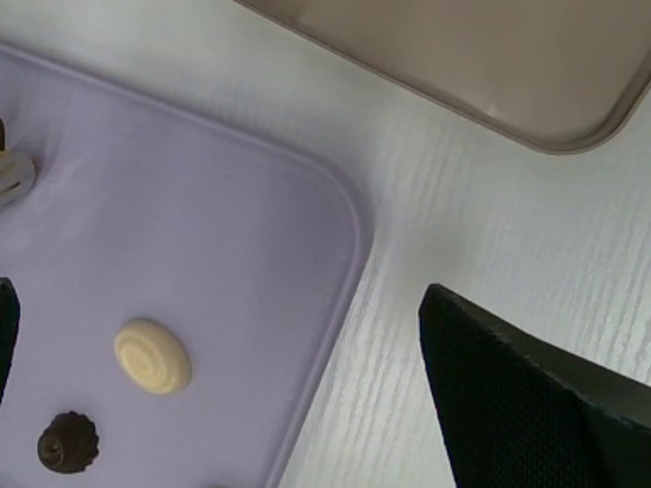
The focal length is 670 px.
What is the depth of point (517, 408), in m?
0.100
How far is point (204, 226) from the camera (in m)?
0.295
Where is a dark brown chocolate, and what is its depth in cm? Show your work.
Position in the image: (65, 448)
Opposite edges: (51, 468), (89, 418)
Apparent size = sqrt((89 - 51)^2 + (468 - 418)^2) = 63 px
True size: about 2.8 cm
Distance = focal length * true size / apparent size = 670 * 2.8 / 63 = 29.8 cm
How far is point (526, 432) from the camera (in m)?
0.098
